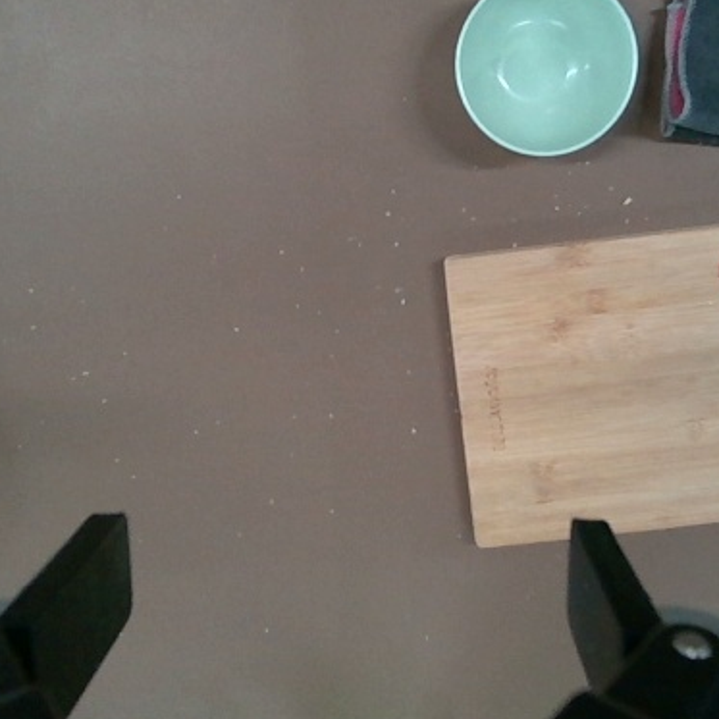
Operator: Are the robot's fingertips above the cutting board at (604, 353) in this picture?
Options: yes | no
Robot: no
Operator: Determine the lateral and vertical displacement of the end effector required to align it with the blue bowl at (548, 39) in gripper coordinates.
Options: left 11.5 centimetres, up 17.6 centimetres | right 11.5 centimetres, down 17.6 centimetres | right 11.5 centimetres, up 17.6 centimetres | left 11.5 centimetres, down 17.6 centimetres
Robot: right 11.5 centimetres, up 17.6 centimetres
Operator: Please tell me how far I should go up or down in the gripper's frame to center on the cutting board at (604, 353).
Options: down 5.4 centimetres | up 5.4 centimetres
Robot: down 5.4 centimetres
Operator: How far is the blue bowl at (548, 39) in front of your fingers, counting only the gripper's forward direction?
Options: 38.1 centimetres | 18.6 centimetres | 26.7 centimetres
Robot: 38.1 centimetres
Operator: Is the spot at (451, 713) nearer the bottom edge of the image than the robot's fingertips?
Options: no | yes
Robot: yes
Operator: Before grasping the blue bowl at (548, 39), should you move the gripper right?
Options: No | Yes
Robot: Yes
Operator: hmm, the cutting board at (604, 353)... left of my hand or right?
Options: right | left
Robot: right
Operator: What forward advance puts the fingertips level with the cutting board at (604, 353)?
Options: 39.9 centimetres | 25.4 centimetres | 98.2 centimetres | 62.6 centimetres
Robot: 39.9 centimetres
